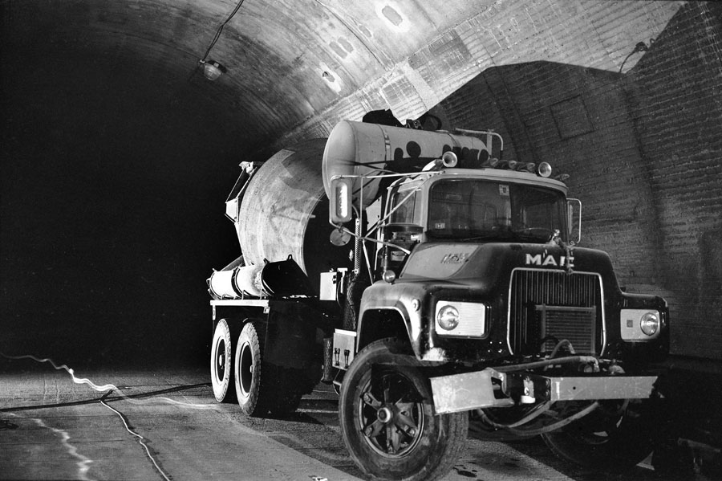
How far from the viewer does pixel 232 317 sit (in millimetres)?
11289

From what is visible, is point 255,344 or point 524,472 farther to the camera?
point 255,344

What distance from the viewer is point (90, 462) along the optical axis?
6699 mm

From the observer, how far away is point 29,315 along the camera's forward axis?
23.2 meters

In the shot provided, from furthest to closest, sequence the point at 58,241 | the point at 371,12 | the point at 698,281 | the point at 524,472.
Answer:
the point at 58,241 > the point at 371,12 > the point at 698,281 > the point at 524,472

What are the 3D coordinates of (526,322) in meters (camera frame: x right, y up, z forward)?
(1.34, -0.66, 6.22)

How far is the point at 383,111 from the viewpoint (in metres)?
9.28

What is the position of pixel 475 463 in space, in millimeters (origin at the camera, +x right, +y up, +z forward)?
(1090, -2126, 7309)

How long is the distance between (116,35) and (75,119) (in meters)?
6.56

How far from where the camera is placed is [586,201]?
32.5 feet

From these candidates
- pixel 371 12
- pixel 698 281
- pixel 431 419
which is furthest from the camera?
pixel 371 12

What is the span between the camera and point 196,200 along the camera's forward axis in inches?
935

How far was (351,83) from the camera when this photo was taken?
13.8 metres

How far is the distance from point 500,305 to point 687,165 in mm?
3520

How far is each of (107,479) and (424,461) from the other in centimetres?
252

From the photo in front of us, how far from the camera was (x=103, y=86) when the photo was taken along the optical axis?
18516 millimetres

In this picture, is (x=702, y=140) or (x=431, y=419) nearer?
(x=431, y=419)

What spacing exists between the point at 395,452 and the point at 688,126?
15.4 ft

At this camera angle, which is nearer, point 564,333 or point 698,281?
point 564,333

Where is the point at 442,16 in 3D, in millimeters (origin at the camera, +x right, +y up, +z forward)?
(1114, 3061, 10484)

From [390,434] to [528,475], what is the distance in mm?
1505

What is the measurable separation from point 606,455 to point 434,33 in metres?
6.37

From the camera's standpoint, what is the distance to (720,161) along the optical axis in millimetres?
7840
